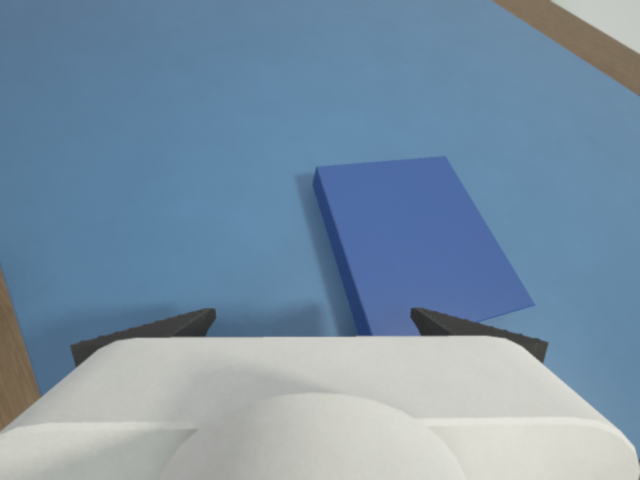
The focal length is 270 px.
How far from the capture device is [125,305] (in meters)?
0.174

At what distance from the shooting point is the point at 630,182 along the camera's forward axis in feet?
1.102

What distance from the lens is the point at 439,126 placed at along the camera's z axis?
12.69 inches

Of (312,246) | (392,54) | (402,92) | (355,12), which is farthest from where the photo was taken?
(355,12)

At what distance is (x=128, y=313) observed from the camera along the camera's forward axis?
172 millimetres

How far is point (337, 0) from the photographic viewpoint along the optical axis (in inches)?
17.04

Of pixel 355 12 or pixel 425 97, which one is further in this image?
pixel 355 12

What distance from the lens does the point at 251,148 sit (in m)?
0.255

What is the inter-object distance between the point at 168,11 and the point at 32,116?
219mm

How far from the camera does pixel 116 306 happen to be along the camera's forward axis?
17.3 cm

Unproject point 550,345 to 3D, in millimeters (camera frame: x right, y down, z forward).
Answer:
(183, 84, 213)

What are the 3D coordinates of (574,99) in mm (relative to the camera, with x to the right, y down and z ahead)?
(393, -217, 413)

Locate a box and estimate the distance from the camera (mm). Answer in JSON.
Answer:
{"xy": [412, 245], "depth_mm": 205}

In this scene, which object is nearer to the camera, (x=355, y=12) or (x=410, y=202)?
(x=410, y=202)

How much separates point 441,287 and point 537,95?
402mm

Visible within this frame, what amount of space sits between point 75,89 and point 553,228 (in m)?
0.488

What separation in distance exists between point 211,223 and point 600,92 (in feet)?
2.087

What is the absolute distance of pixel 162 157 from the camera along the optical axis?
233 millimetres
